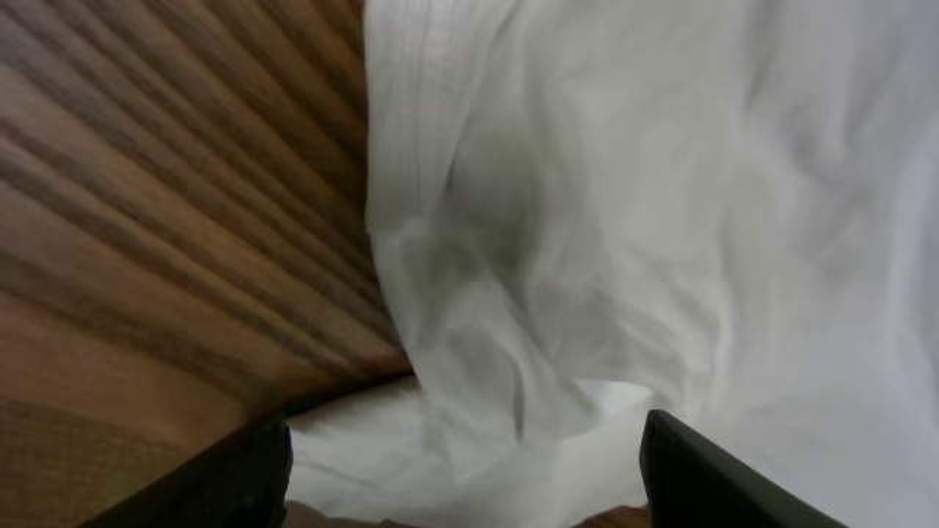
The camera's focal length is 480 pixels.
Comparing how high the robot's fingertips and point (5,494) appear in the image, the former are higher.
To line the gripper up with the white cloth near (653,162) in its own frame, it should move 5 centimetres right and 4 centimetres up.
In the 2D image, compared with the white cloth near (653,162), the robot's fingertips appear lower.
